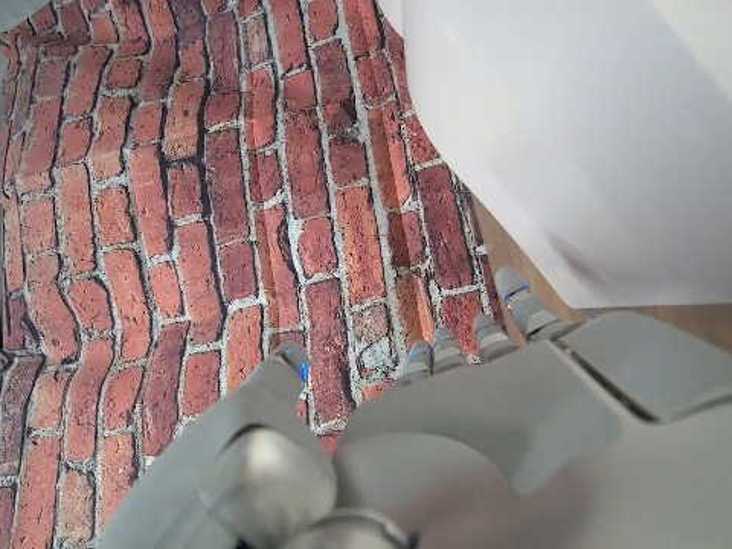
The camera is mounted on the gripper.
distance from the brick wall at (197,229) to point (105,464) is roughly 13.8 inches
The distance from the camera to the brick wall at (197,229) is 23.6 inches.
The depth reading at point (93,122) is 27.1 inches.
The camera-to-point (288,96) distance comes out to 25.3 inches.
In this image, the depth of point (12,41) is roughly 32.7 inches.
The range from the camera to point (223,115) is 25.2 inches.
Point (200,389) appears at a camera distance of 21.3 inches.
